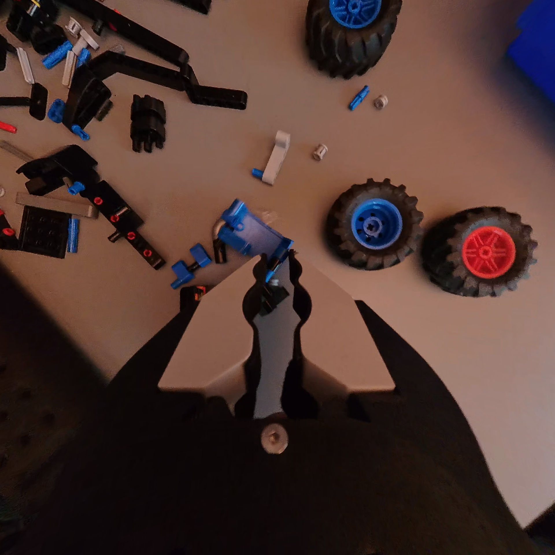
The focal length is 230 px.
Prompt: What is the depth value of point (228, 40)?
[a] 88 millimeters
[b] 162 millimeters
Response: [b]

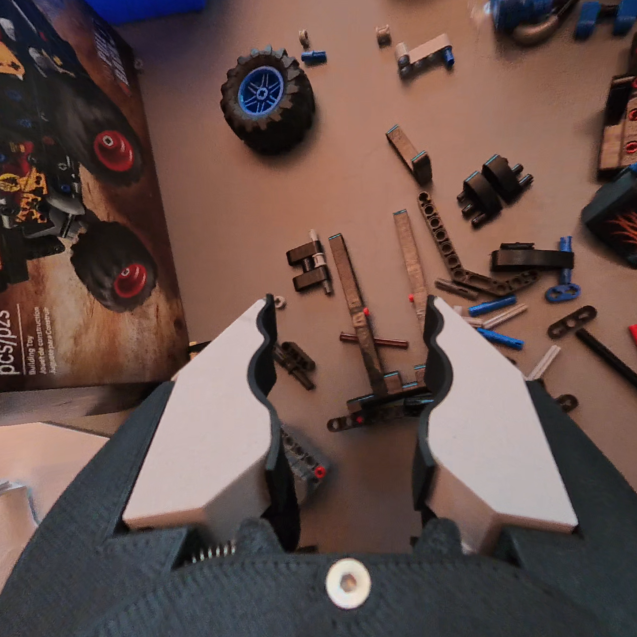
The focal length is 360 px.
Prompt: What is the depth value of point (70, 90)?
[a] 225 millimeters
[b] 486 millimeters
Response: [a]

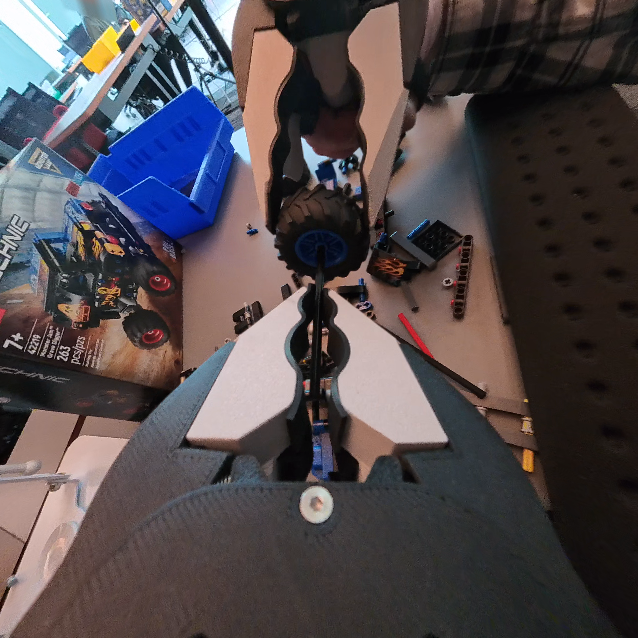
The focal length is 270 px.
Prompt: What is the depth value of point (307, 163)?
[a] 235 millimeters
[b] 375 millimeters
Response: [b]

